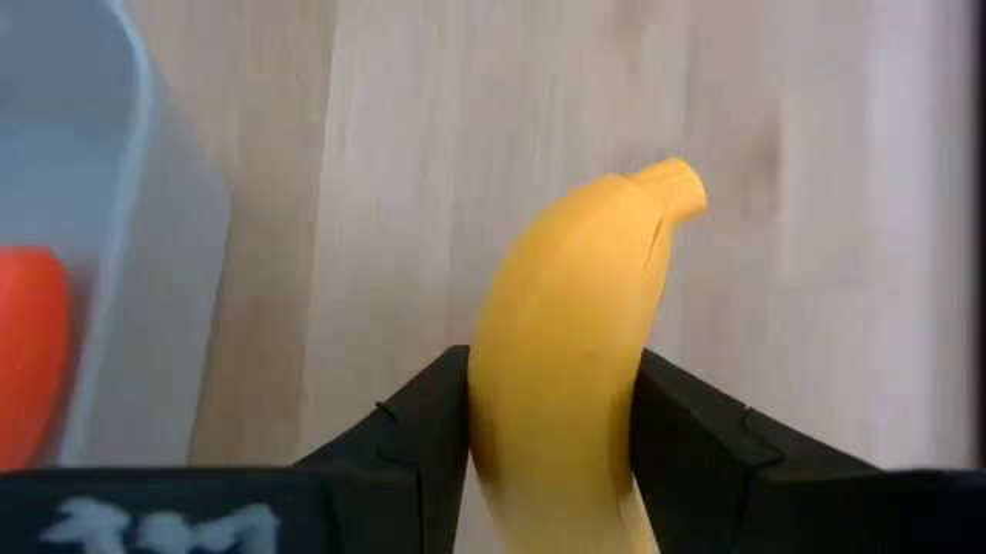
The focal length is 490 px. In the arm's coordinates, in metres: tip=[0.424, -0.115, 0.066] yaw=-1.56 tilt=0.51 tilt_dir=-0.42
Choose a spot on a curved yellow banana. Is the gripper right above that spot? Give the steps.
Curved yellow banana: pixel (573, 330)
Where the gripper would land: (542, 359)
Error right in the picture ≈ -0.001 m
Error up in the picture ≈ 0.007 m
Picture right, in the arm's axes = (cos(yaw), sin(yaw)) = (cos(-1.56), sin(-1.56)) = (0.011, -1.000)
Picture up, in the arm's axes = (-sin(yaw), cos(yaw)) = (1.000, 0.011)
Move = error right * picture right + error up * picture up = -0.001 * (0.011, -1.000) + 0.007 * (1.000, 0.011) = (0.007, 0.001) m
Target = tip + move = (0.424, -0.115) + (0.007, 0.001) = (0.431, -0.114) m
Length of the move = sqrt(0.007^2 + 0.001^2) = 0.007 m
Lined up (within 0.02 m)? 0.007 < 0.02, so yes
